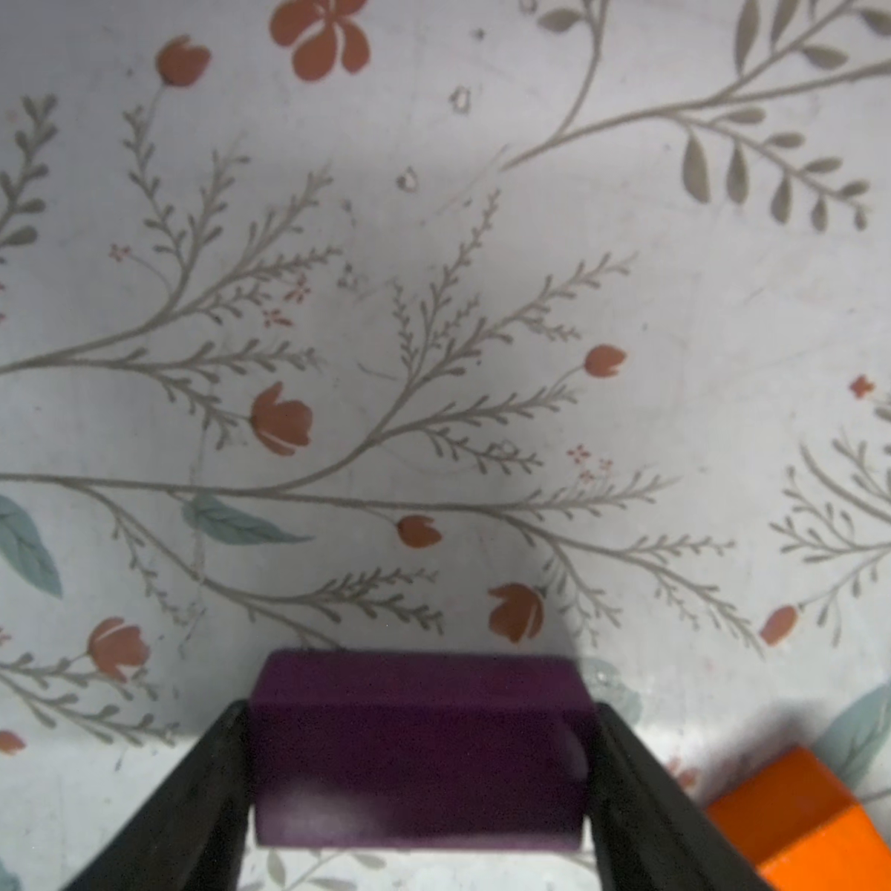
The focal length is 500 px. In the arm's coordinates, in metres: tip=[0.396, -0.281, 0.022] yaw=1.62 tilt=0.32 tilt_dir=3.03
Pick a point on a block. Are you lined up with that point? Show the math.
Block: pixel (420, 762)
Going straight down, the gripper lands at: (421, 728)
Offset right in the image: about -0.001 m
Offset up in the image: about 0.001 m
Image right, in the arm's axes = (cos(yaw), sin(yaw)) = (cos(1.62), sin(1.62)) = (-0.049, 0.999)
Image up, in the arm's axes = (-sin(yaw), cos(yaw)) = (-0.999, -0.049)
Move = offset right * image right + offset up * image up = -0.001 * (-0.049, 0.999) + 0.001 * (-0.999, -0.049) = (-0.001, -0.001) m
New position = tip + move = (0.396, -0.281) + (-0.001, -0.001) = (0.395, -0.282) m
Length of the move = sqrt((-0.001)^2 + (-0.001)^2) = 0.001 m
Lined up (within 0.02 m)? 0.001 < 0.02, so yes
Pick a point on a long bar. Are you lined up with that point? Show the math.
Long bar: pixel (806, 826)
Going straight down, the gripper lands at: (421, 728)
Offset right in the image: about 0.070 m
Offset up in the image: about -0.015 m
Image right, in the arm's axes = (cos(yaw), sin(yaw)) = (cos(1.62), sin(1.62)) = (-0.049, 0.999)
Image up, in the arm's axes = (-sin(yaw), cos(yaw)) = (-0.999, -0.049)
Move = offset right * image right + offset up * image up = 0.070 * (-0.049, 0.999) + (-0.015) * (-0.999, -0.049) = (0.012, 0.071) m
New position = tip + move = (0.396, -0.281) + (0.012, 0.071) = (0.408, -0.210) m
Length of the move = sqrt(0.012^2 + 0.071^2) = 0.072 m
Lined up (within 0.02 m)? 0.072 >= 0.02, so no
